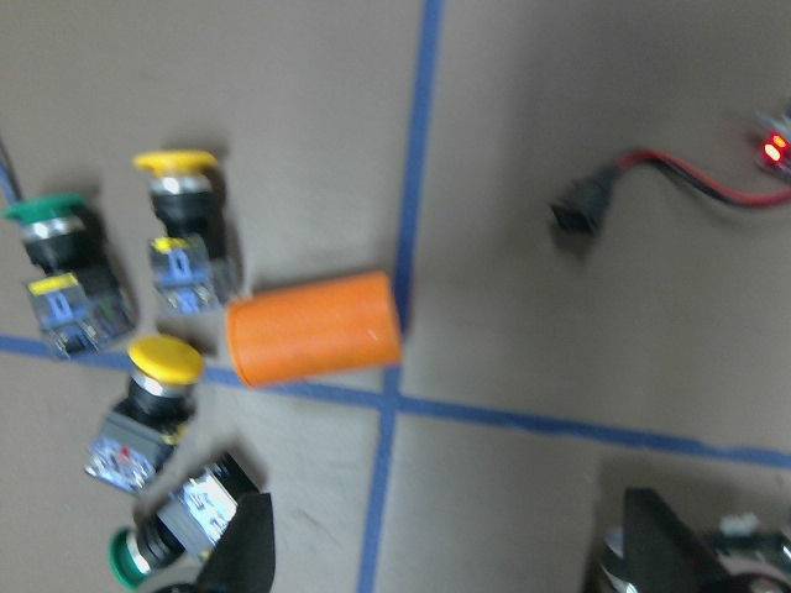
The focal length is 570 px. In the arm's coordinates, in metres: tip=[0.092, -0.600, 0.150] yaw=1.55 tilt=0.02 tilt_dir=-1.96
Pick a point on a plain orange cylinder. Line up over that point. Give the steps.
Plain orange cylinder: pixel (334, 326)
Spot straight below the gripper: (428, 370)
Gap right in the image ≈ -0.047 m
Gap up in the image ≈ 0.032 m
Image right, in the arm's axes = (cos(yaw), sin(yaw)) = (cos(1.55), sin(1.55)) = (0.021, 1.000)
Image up, in the arm's axes = (-sin(yaw), cos(yaw)) = (-1.000, 0.021)
Move = gap right × image right + gap up × image up = -0.047 × (0.021, 1.000) + 0.032 × (-1.000, 0.021) = (-0.033, -0.046) m
New position = tip + move = (0.092, -0.600) + (-0.033, -0.046) = (0.059, -0.646) m
Length of the move = √((-0.033)² + (-0.046)²) = 0.057 m
Lined up to begin with (within 0.02 m)? 0.057 ≥ 0.02, so no
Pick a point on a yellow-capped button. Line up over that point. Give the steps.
Yellow-capped button: pixel (166, 358)
Spot straight below the gripper: (428, 370)
Gap right in the image ≈ -0.136 m
Gap up in the image ≈ 0.015 m
Image right, in the arm's axes = (cos(yaw), sin(yaw)) = (cos(1.55), sin(1.55)) = (0.021, 1.000)
Image up, in the arm's axes = (-sin(yaw), cos(yaw)) = (-1.000, 0.021)
Move = gap right × image right + gap up × image up = -0.136 × (0.021, 1.000) + 0.015 × (-1.000, 0.021) = (-0.018, -0.136) m
New position = tip + move = (0.092, -0.600) + (-0.018, -0.136) = (0.074, -0.736) m
Length of the move = √((-0.018)² + (-0.136)²) = 0.137 m
Lined up to begin with (within 0.02 m)? 0.137 ≥ 0.02, so no
